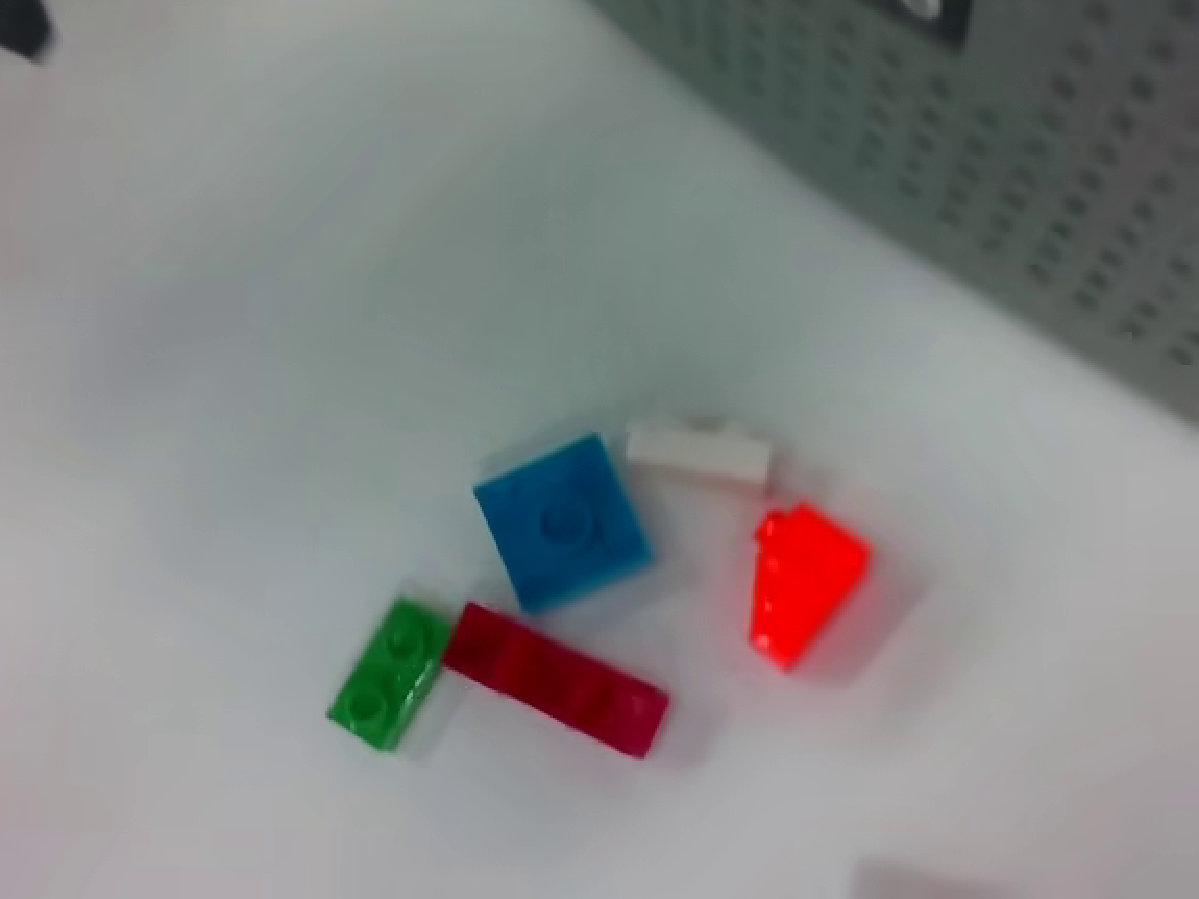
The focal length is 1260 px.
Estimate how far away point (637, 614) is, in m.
0.284
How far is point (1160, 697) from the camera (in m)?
0.262
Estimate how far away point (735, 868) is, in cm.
26.5
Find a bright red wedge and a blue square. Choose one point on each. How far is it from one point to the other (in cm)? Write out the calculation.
Bright red wedge: at (803, 578), depth ≈ 26.9 cm
Blue square: at (564, 520), depth ≈ 28.3 cm
Difference in the image plane ≈ 5.2 cm
Depth difference = 28.3 - 26.9 = 1.4 cm
Straight-line distance = sqrt(difference in the image plane^2 + depth difference^2) = sqrt(5.2^2 + 1.4^2) = 5.4 cm
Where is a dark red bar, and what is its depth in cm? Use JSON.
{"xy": [557, 681], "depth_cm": 27.6}
